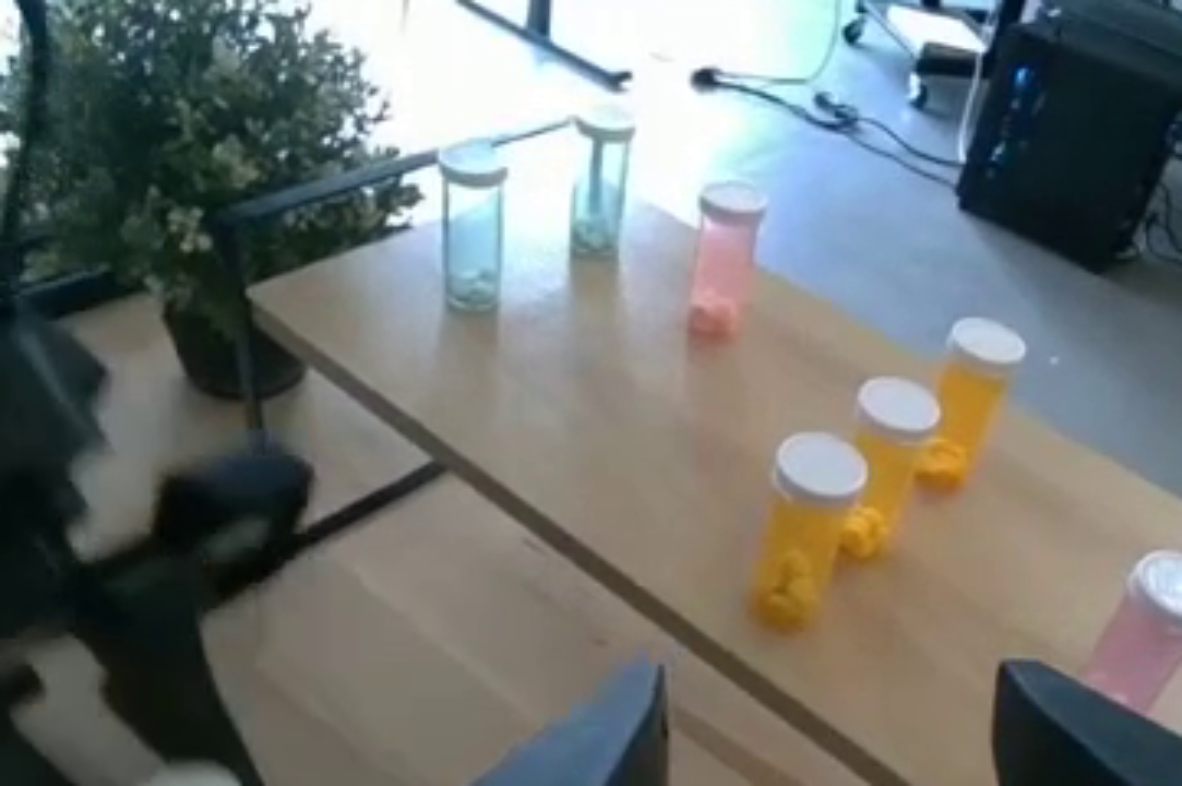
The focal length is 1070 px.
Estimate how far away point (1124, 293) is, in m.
2.67
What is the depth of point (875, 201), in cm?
279.3
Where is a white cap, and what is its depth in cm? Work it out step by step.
Pixel: (816, 473)
Edges: (774, 469), (866, 469)
Size in the image = 866 - 774 = 92 px
Real size ≈ 2.7 cm
Depth = focal length · real size / size in the image = 1070 · 2.7 / 92 = 31.4 cm
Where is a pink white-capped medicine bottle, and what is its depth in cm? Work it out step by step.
Pixel: (731, 204)
Edges: (719, 334), (735, 181)
Size in the image = √((735 - 719)² + (334 - 181)²) = 154 px
Real size ≈ 6.2 cm
Depth = focal length · real size / size in the image = 1070 · 6.2 / 154 = 43.1 cm
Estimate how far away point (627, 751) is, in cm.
8.2
